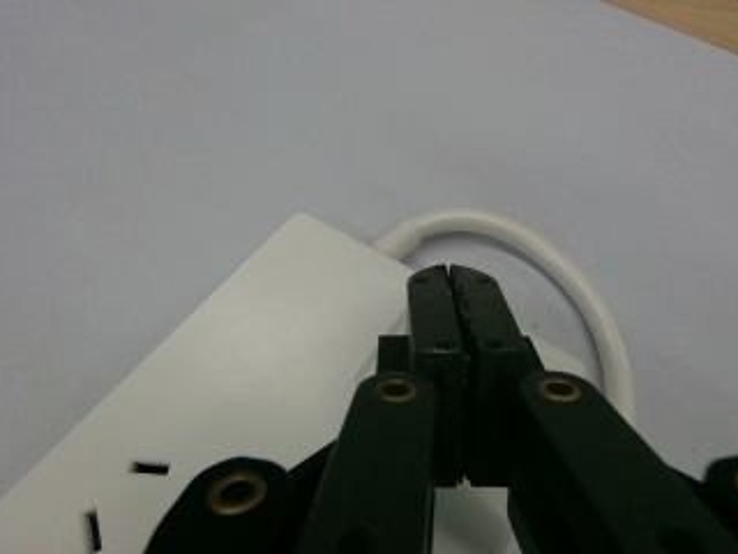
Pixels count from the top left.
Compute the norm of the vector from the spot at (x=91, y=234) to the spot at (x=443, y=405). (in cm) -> 14.2 cm
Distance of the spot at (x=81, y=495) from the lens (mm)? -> 100 mm
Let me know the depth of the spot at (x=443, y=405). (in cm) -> 7.5 cm
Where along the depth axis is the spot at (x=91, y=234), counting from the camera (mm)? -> 169 mm
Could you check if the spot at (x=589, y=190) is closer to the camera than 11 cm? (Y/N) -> N
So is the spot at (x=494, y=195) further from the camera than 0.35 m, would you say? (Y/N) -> N
